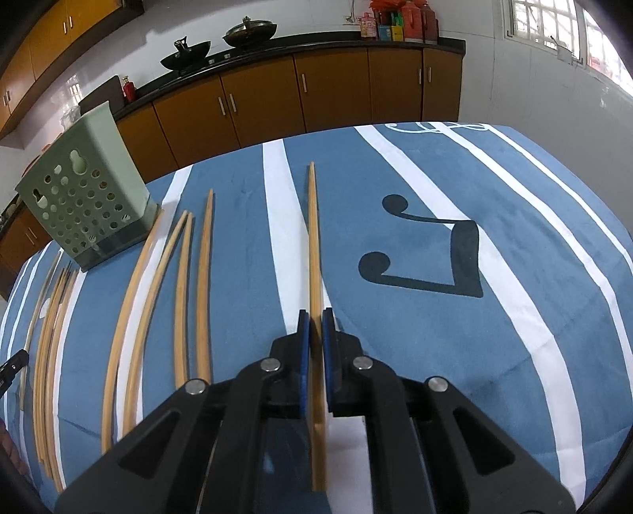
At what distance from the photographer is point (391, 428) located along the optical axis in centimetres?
4.8

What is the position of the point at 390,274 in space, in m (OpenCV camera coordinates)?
(0.046, 0.010, 0.145)

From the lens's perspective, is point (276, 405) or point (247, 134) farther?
point (247, 134)

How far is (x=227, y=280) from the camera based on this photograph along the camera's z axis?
158 mm

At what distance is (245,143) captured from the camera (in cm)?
119.6

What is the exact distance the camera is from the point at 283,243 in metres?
0.173

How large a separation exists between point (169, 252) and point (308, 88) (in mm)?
1250

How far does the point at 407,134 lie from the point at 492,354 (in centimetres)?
29.0

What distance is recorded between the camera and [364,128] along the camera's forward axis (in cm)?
30.5

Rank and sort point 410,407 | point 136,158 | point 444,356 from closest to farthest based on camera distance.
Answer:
point 410,407
point 444,356
point 136,158

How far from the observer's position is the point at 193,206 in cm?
22.5

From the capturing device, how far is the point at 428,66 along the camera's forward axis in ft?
3.400

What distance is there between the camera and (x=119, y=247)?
0.195 m

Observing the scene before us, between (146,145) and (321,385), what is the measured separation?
143.4cm

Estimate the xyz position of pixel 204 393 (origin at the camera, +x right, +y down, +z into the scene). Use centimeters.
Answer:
(-3.4, 4.2, 6.0)

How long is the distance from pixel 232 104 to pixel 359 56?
2.376 ft

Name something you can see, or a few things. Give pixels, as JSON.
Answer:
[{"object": "white wall", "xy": [534, 91]}]

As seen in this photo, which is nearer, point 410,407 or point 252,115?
point 410,407
